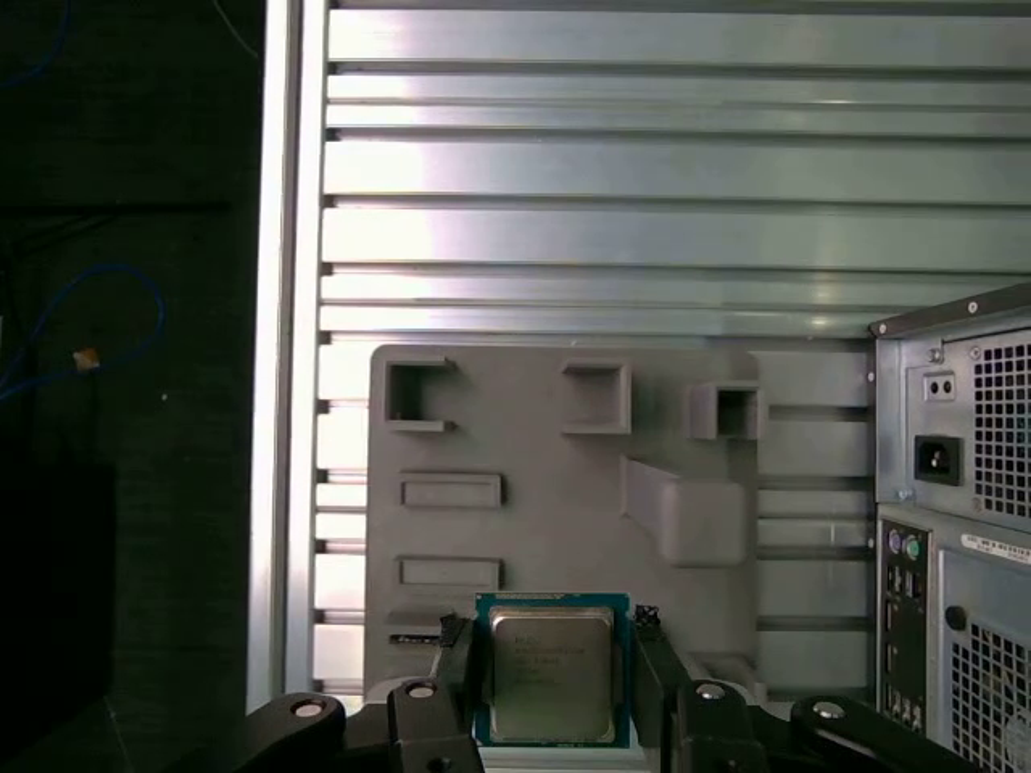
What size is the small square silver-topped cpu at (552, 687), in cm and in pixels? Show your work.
Real size ~ 3.2 cm
Opposite edges: (552, 607), (552, 743)
Apparent size = 743 - 607 = 136 px
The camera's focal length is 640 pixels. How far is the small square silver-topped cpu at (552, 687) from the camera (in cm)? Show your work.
Depth = focal length * real size / apparent size = 640 * 3.2 / 136 = 15.1 cm
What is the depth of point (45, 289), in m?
1.228
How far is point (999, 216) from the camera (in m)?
0.367
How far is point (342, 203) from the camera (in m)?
0.374
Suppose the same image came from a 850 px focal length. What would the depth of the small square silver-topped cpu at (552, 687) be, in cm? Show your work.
Depth = focal length * real size / apparent size = 850 * 3.2 / 136 = 20.0 cm
